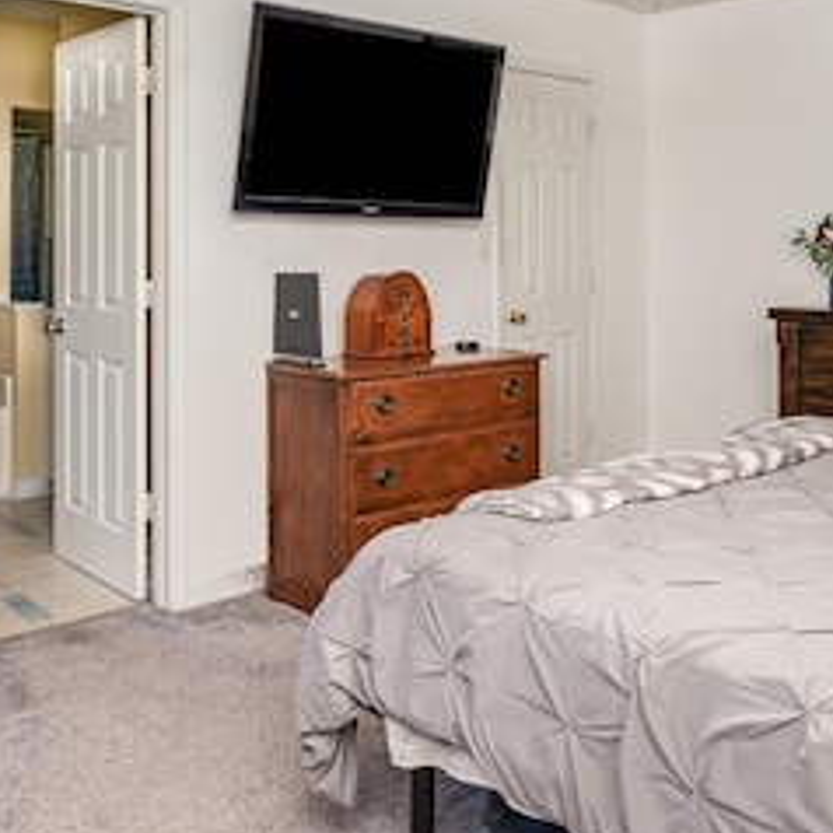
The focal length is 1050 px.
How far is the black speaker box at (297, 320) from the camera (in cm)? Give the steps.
Edge pixels: (297, 271), (297, 359)
Physical size ≈ 33.1 cm
Size in the image = 359 − 271 = 88 px
Depth = focal length × physical size / size in the image = 1050 × 33.1 / 88 = 394.9 cm
